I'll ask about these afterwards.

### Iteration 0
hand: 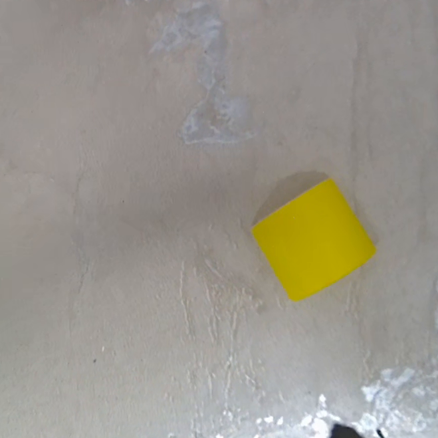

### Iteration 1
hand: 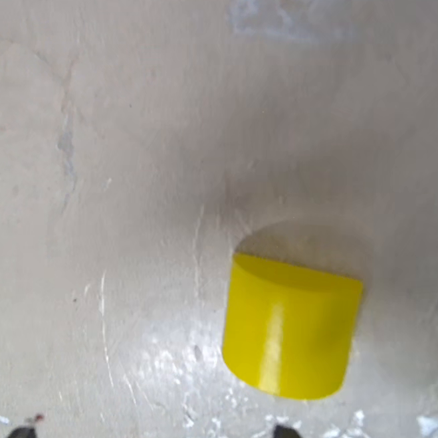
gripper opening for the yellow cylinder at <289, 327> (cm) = 3.3
